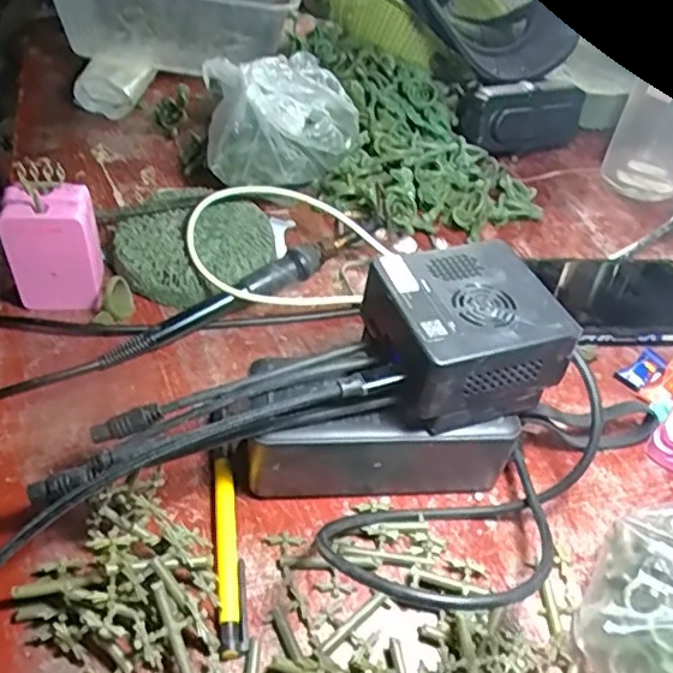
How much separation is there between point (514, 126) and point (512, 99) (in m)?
0.024

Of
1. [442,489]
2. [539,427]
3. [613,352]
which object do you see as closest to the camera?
[442,489]

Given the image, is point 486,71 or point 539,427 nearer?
point 539,427

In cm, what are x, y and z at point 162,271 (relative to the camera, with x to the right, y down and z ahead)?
(-11.3, -4.2, 43.6)

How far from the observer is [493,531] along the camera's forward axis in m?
0.340

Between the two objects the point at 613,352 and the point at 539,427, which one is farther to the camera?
the point at 613,352

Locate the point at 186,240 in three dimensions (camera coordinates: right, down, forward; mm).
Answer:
(-100, -64, 448)

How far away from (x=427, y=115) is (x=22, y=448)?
1.334 ft

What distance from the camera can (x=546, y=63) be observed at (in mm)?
593

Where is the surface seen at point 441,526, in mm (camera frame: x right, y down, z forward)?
(53, 96, 337)

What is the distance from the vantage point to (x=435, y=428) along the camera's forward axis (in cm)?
31.3

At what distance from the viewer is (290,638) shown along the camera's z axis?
292 mm

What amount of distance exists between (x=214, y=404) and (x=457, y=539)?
13.7 centimetres

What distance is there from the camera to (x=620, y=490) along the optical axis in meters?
0.365

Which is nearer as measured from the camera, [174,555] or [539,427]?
[174,555]

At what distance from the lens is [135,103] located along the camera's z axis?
2.067 ft

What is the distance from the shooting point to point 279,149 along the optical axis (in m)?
0.488

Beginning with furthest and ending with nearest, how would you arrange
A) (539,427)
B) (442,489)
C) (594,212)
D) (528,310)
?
(594,212), (539,427), (442,489), (528,310)

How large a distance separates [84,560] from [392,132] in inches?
15.73

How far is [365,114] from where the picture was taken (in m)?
0.559

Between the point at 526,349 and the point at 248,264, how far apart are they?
216mm

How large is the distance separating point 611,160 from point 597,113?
0.256 feet

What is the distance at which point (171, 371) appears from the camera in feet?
1.313
